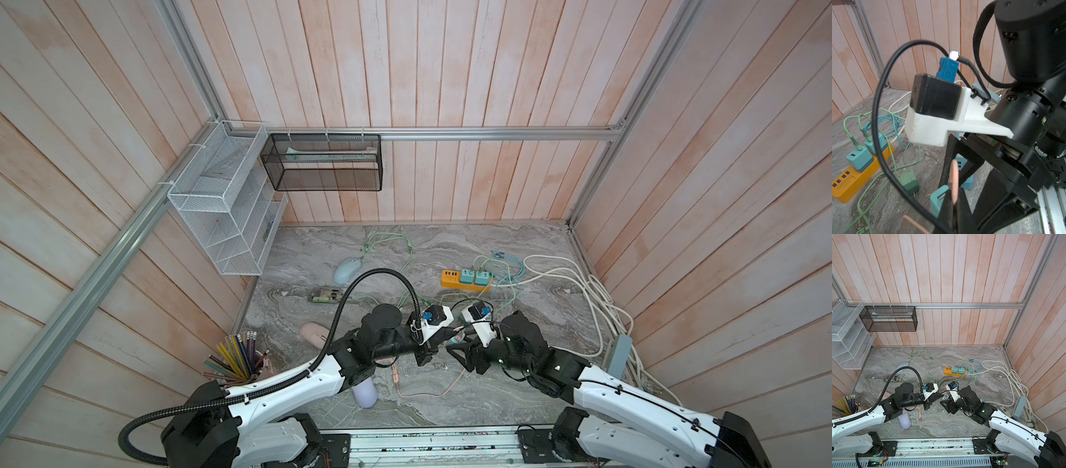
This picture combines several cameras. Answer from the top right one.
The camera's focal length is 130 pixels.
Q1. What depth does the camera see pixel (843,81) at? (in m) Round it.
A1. 0.58 m.

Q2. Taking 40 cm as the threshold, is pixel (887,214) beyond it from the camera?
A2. No.

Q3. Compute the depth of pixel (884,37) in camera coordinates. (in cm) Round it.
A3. 63 cm.

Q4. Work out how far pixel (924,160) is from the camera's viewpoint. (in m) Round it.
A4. 0.37 m.

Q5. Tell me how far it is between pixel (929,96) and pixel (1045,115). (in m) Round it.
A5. 0.12 m.

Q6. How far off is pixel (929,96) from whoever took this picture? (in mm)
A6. 77 mm.

